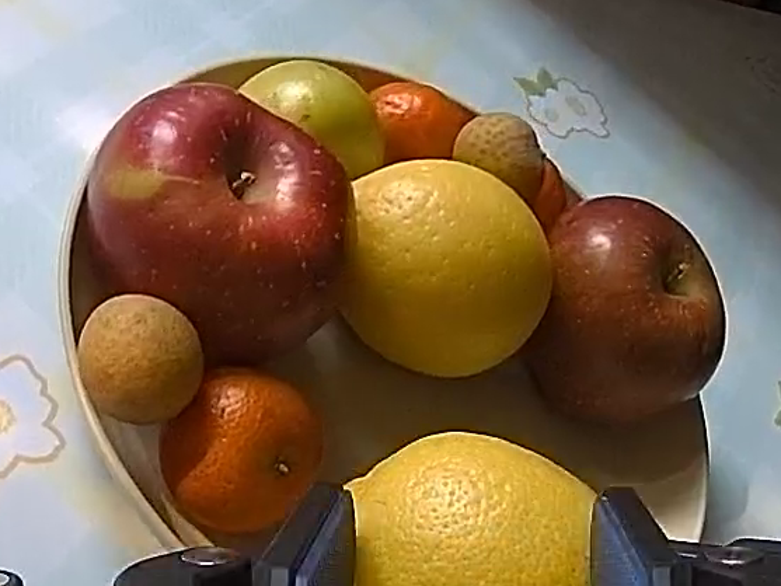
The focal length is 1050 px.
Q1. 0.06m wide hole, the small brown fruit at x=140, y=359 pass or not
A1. yes

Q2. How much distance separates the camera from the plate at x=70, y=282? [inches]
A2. 9.1

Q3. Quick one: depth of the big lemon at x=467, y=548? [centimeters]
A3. 15.8

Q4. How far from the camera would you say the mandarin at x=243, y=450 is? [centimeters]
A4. 22.3

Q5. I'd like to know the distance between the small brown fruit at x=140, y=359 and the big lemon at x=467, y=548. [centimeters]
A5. 8.6

